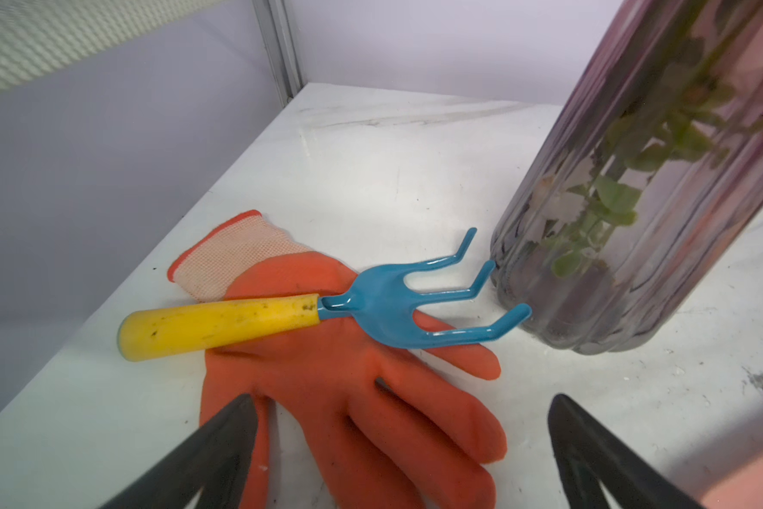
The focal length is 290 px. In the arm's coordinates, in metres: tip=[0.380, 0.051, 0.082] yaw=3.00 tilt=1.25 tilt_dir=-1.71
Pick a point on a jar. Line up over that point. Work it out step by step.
Jar: pixel (693, 118)
Going straight down, the gripper lands at: (407, 446)
Error right in the image ≈ 0.089 m
Error up in the image ≈ 0.056 m
Image right, in the arm's axes = (cos(yaw), sin(yaw)) = (cos(3.00), sin(3.00)) = (-0.990, 0.141)
Image up, in the arm's axes = (-sin(yaw), cos(yaw)) = (-0.141, -0.990)
Move = error right × image right + error up × image up = 0.089 × (-0.990, 0.141) + 0.056 × (-0.141, -0.990) = (-0.096, -0.043) m
New position = tip + move = (0.380, 0.051) + (-0.096, -0.043) = (0.284, 0.008) m
Length of the move = √((-0.096)² + (-0.043)²) = 0.105 m
Lined up before the move (within 0.02 m)? 0.105 ≥ 0.02, so no
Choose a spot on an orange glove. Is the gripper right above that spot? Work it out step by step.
Orange glove: pixel (400, 434)
Going straight down, the gripper lands at: (407, 446)
Error right in the image ≈ -0.003 m
Error up in the image ≈ 0.005 m
Image right, in the arm's axes = (cos(yaw), sin(yaw)) = (cos(3.00), sin(3.00)) = (-0.990, 0.141)
Image up, in the arm's axes = (-sin(yaw), cos(yaw)) = (-0.141, -0.990)
Move = error right × image right + error up × image up = -0.003 × (-0.990, 0.141) + 0.005 × (-0.141, -0.990) = (0.002, -0.005) m
New position = tip + move = (0.380, 0.051) + (0.002, -0.005) = (0.382, 0.046) m
Length of the move = √(0.002² + (-0.005)²) = 0.005 m
Lined up (within 0.02 m)? 0.005 < 0.02, so yes
